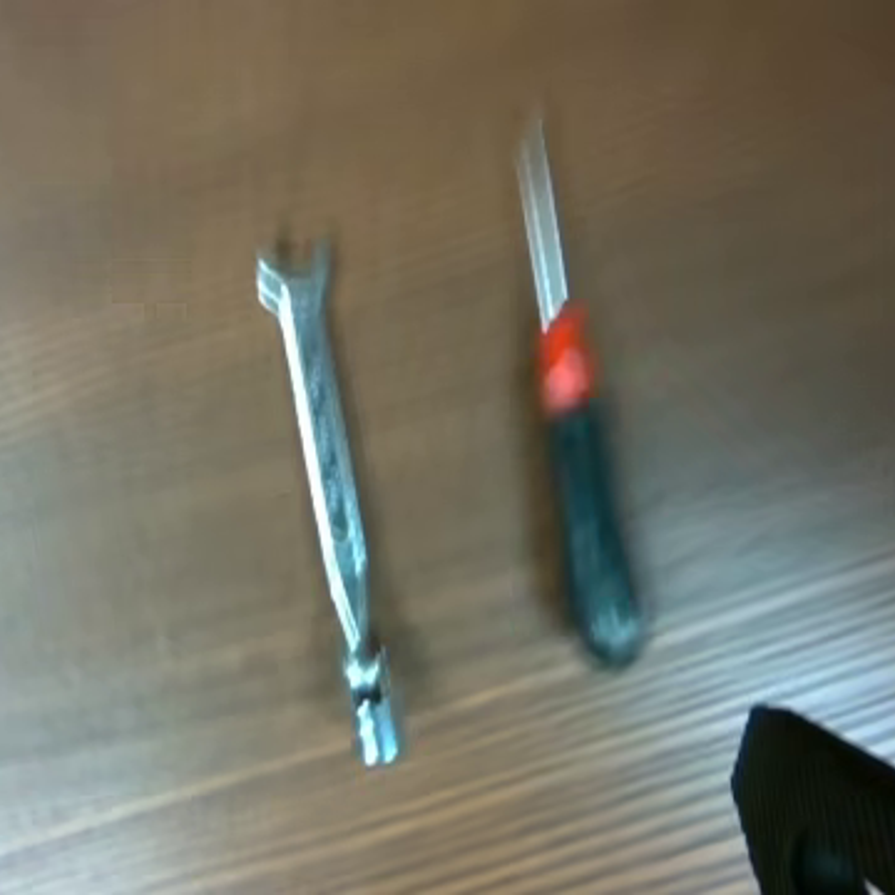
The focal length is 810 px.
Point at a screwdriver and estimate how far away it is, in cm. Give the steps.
Pixel: (602, 597)
Edge pixels: (519, 159), (616, 667)
Apparent size = sqrt((616 - 519)^2 + (667 - 159)^2) = 517 px
Actual size: about 14.1 cm
Distance from the camera = focal length * actual size / apparent size = 810 * 14.1 / 517 = 22.1 cm
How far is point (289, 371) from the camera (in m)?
0.217
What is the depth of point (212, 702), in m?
0.235
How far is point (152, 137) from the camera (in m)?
0.206
